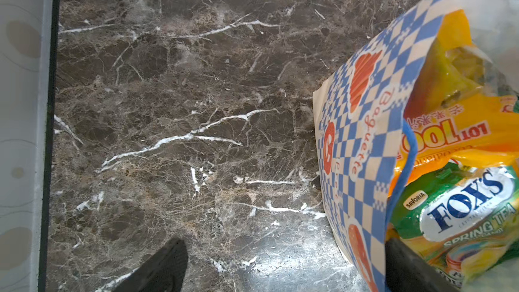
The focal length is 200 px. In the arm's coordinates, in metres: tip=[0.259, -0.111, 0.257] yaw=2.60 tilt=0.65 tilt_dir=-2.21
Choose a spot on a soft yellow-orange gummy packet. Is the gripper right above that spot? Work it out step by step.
Soft yellow-orange gummy packet: at (449, 134)
Where the gripper would land: (271, 197)
Error right in the image ≈ 0.159 m
Error up in the image ≈ 0.067 m
Image right, in the arm's axes = (cos(yaw), sin(yaw)) = (cos(2.60), sin(2.60)) = (-0.857, 0.516)
Image up, in the arm's axes = (-sin(yaw), cos(yaw)) = (-0.516, -0.857)
Move = error right × image right + error up × image up = 0.159 × (-0.857, 0.516) + 0.067 × (-0.516, -0.857) = (-0.171, 0.025) m
New position = tip + move = (0.259, -0.111) + (-0.171, 0.025) = (0.088, -0.086) m
Length of the move = √((-0.171)² + 0.025²) = 0.173 m
Lined up (within 0.02 m)? 0.173 ≥ 0.02, so no
